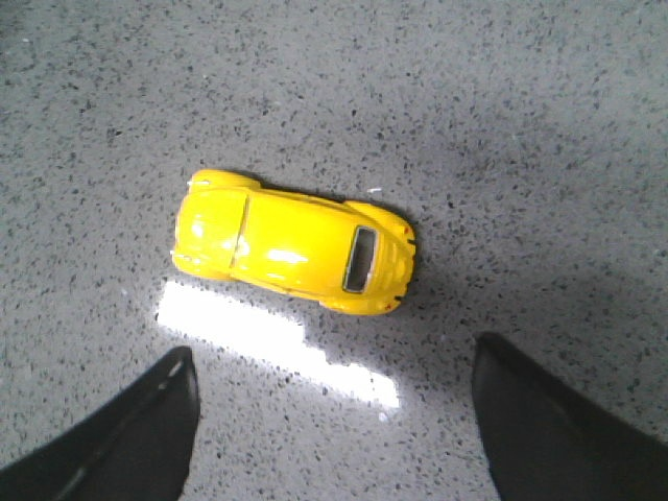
Compute the real length of the yellow beetle. Answer in a sentence.
Answer:
A ruler laid along the yellow beetle would read about 102 mm.
Let's figure out how wide the yellow beetle is. Answer in a sentence.
Answer:
The real width of the yellow beetle is roughly 41 mm.
Looking at this photo, what's the depth of the yellow beetle? Answer in a sentence.
Answer:
Looking through the camera, the yellow beetle is about 199 mm away.
